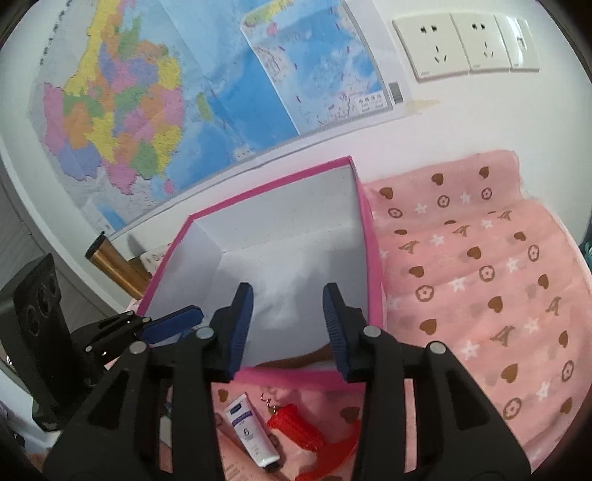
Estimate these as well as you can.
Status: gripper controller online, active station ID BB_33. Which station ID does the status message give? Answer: The active station ID is BB_33.
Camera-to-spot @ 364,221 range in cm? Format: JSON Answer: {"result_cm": 17.7}
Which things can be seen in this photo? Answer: A pink-edged open box, a map, wall sockets, a patterned pink cloth, some small red and white items, and a black gripper are in view.
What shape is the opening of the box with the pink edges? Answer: Roughly rectangular
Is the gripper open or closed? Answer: It is open
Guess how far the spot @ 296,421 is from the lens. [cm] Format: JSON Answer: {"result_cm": 15.1}
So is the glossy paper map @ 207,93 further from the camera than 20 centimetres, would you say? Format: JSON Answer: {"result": true}
